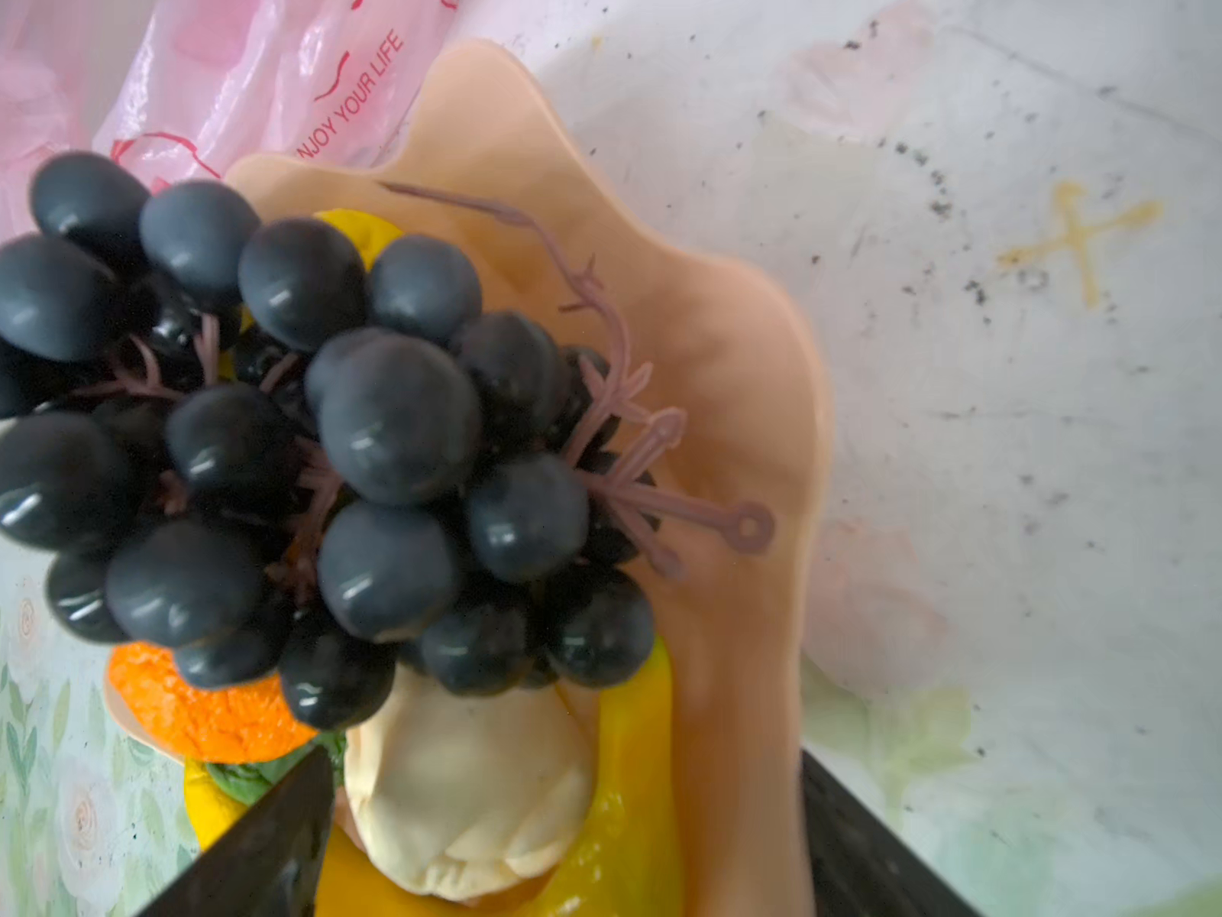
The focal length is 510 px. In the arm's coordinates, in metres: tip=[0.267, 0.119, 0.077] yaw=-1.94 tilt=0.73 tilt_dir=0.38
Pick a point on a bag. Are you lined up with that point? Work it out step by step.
Bag: at (295, 78)
Going straight down, the gripper lands at: (675, 672)
Error right in the image ≈ -0.122 m
Error up in the image ≈ 0.189 m
Image right, in the arm's axes = (cos(yaw), sin(yaw)) = (cos(-1.94), sin(-1.94)) = (-0.361, -0.933)
Image up, in the arm's axes = (-sin(yaw), cos(yaw)) = (0.933, -0.361)
Move = error right · image right + error up · image up = -0.122 · (-0.361, -0.933) + 0.189 · (0.933, -0.361) = (0.220, 0.046) m
Goal = tip + move = (0.267, 0.119) + (0.220, 0.046) = (0.487, 0.165) m
Length of the move = √(0.220² + 0.046²) = 0.225 m
Lined up (within 0.02 m)? 0.225 ≥ 0.02, so no
